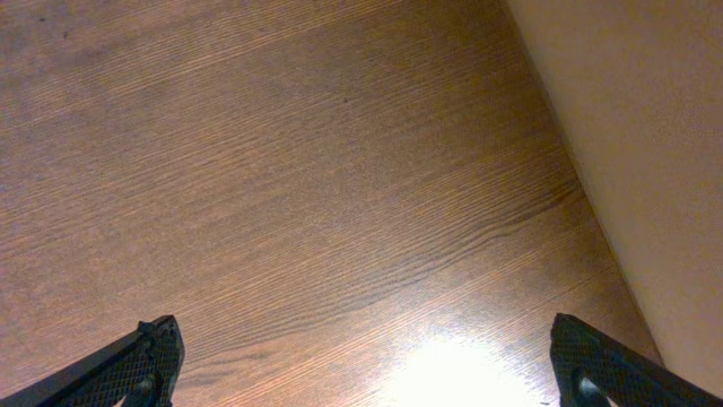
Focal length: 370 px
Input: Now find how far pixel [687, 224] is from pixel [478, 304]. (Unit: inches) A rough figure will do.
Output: 7 inches
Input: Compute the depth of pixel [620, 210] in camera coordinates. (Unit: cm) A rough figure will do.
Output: 37 centimeters
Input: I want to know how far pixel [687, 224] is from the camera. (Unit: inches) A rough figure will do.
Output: 12 inches
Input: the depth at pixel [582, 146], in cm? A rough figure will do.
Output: 38 centimeters
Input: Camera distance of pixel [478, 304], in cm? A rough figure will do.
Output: 37 centimeters
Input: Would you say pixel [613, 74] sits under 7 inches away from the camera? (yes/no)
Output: no
